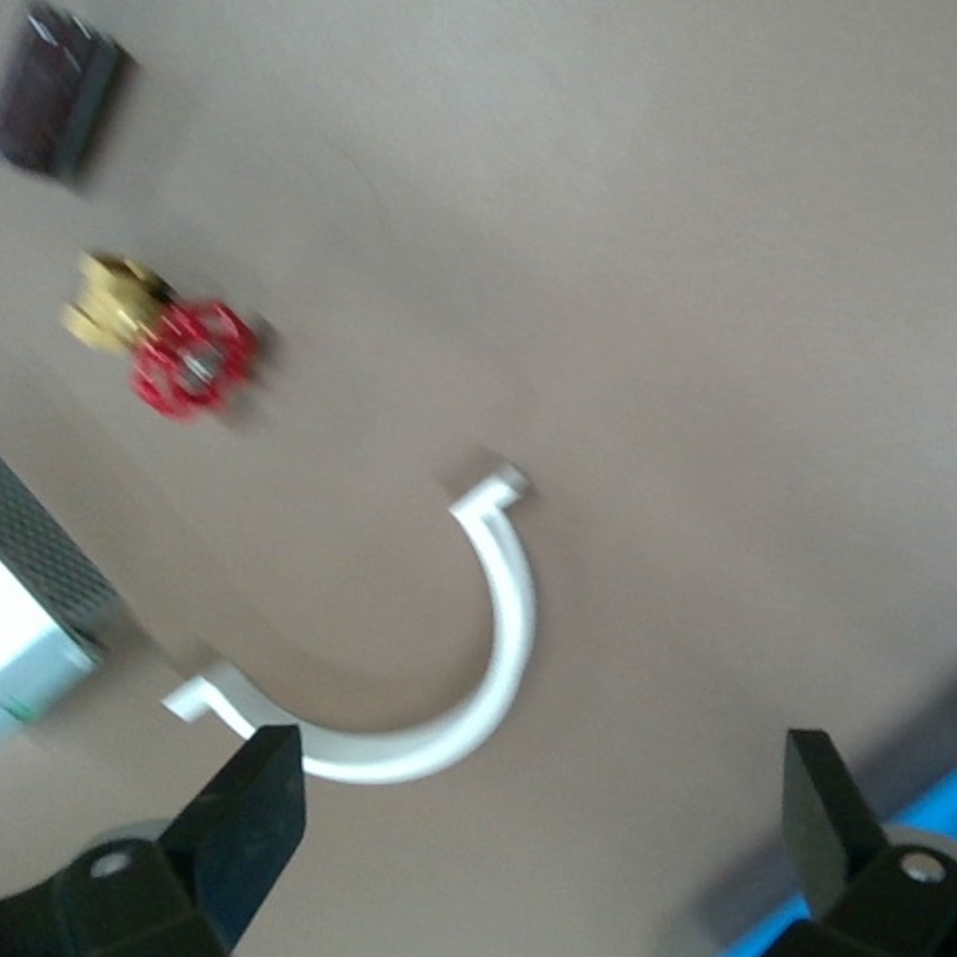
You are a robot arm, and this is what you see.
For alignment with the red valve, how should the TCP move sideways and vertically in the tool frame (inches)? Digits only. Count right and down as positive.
(-5.8, -3.7)

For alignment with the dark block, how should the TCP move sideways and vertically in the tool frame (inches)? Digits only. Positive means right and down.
(-7.9, -7.7)

